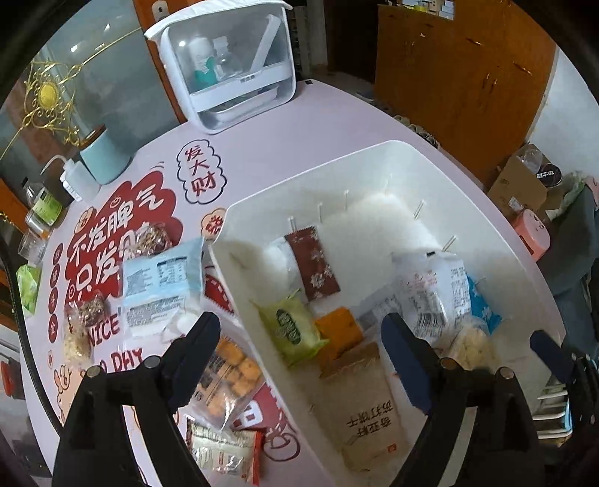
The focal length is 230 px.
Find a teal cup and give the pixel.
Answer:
[105,157]

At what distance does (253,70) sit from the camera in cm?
34.9

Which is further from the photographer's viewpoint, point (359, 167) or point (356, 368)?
point (359, 167)

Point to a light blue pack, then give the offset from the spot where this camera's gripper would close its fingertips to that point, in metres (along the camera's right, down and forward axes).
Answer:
(165, 281), offset (-0.156, -0.002, 0.108)

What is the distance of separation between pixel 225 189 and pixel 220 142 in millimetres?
150

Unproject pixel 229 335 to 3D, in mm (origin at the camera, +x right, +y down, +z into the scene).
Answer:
(-62, 74, 195)

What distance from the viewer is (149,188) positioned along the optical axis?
0.373m

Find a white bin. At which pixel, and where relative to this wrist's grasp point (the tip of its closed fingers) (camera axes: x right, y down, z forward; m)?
(462, 215), offset (0.178, -0.076, 0.070)

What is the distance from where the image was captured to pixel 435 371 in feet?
0.213

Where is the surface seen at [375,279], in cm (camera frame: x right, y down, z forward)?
(8.7, 2.9, 24.7)

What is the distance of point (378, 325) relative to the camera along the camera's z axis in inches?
8.12

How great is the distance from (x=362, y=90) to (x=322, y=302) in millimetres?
2600

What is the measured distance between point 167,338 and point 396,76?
2.141 m

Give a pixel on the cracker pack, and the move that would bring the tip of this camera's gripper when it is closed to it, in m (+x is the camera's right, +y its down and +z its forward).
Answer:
[359,405], offset (0.058, 0.105, 0.044)

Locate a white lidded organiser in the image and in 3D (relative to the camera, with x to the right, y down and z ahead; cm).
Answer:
(232, 63), at (-13.0, -37.9, 32.9)

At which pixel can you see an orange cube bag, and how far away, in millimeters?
[232, 371], 178 millimeters

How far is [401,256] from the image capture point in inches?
8.27

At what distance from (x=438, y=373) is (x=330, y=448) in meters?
0.148

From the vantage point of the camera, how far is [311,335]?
0.203m

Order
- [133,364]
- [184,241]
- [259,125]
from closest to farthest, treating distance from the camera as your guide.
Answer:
[133,364] < [184,241] < [259,125]

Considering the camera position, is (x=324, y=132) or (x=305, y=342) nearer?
(x=305, y=342)

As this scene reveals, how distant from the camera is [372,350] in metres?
0.200

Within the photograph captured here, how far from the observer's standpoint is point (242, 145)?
15.58 inches
